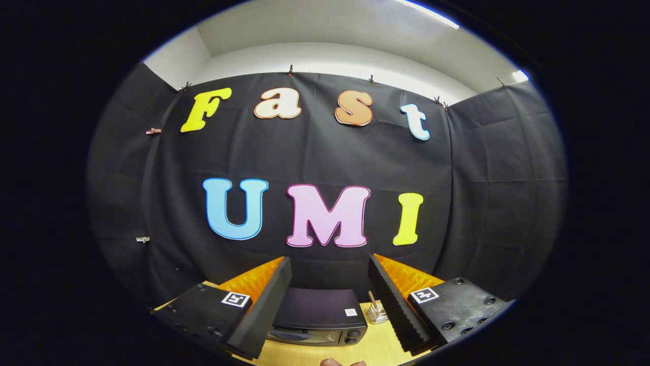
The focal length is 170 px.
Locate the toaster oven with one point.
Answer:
[319, 317]

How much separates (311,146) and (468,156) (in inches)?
34.31

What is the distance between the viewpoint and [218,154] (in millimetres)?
617

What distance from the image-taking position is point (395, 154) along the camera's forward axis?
744mm

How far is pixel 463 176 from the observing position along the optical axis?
2.318 feet

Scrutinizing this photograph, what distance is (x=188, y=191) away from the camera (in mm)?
574

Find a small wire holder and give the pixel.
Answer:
(377, 314)

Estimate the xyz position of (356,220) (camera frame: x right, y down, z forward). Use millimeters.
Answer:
(110, 148, 673)

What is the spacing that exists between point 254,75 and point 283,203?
0.887 meters

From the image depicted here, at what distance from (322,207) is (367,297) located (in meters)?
0.570

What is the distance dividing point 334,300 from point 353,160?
62.2 centimetres

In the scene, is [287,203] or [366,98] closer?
[287,203]

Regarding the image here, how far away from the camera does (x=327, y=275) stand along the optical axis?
0.630 m

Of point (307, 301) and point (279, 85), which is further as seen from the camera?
point (279, 85)

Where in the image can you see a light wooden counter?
(376, 348)

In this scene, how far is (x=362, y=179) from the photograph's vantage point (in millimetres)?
701

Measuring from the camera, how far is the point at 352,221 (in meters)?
0.670

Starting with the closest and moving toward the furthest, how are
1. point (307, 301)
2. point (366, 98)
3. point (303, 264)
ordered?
point (307, 301) → point (303, 264) → point (366, 98)

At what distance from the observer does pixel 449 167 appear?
77.0 centimetres

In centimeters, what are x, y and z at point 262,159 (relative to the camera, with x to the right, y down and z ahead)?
(-28.4, -14.7, 64.9)
